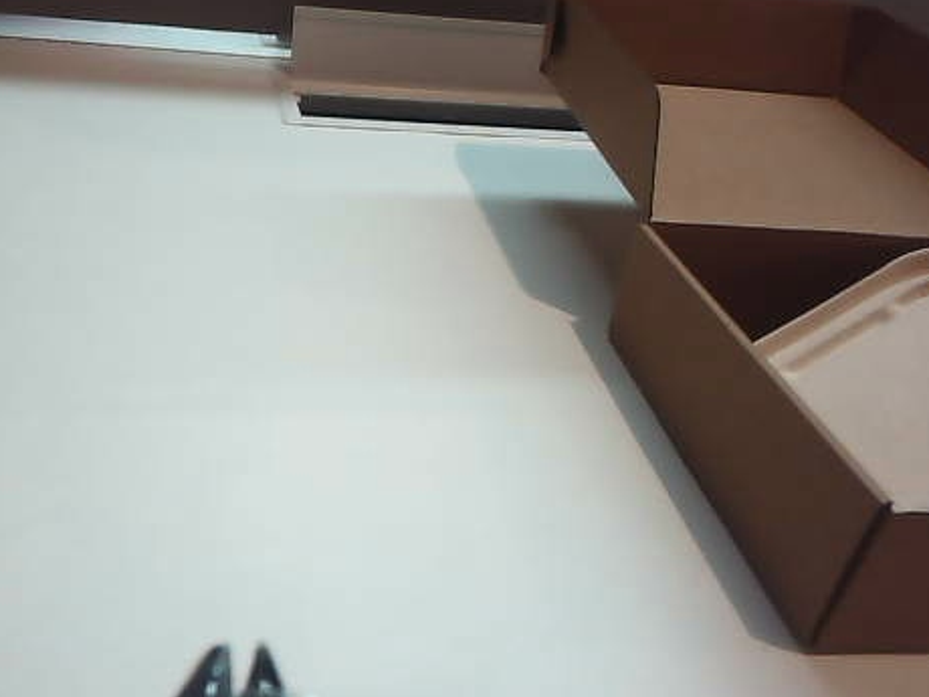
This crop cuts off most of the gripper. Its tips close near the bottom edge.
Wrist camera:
<question>How far would my fingertips travel in a straight line to get to the lid at 875,403 in millimetres?</question>
<answer>365 mm</answer>
<question>In the direction the gripper is pointing, how far off is the paper box at 738,415 in millimetres?</question>
<answer>213 mm</answer>
<question>What's the left-right separation from the fingertips to the paper box at 738,415 in millimetres?</question>
<answer>right 156 mm</answer>
